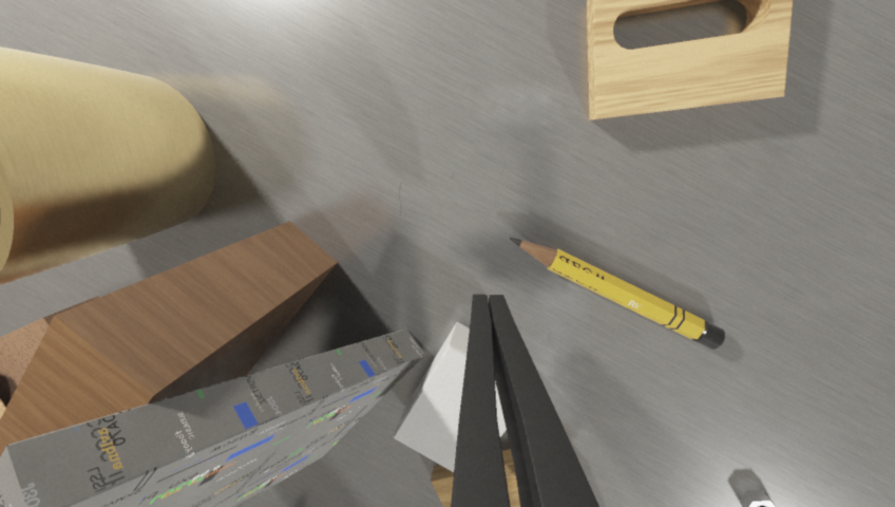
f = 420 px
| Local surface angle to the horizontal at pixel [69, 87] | 89 deg |
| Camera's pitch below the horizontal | 71 deg |
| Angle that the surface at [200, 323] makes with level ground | 90 deg |
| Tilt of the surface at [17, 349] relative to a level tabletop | 0 deg |
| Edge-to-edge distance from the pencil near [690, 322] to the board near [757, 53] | 56 mm |
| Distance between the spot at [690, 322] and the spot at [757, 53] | 107 mm |
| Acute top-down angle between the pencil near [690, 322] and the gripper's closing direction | 23 deg |
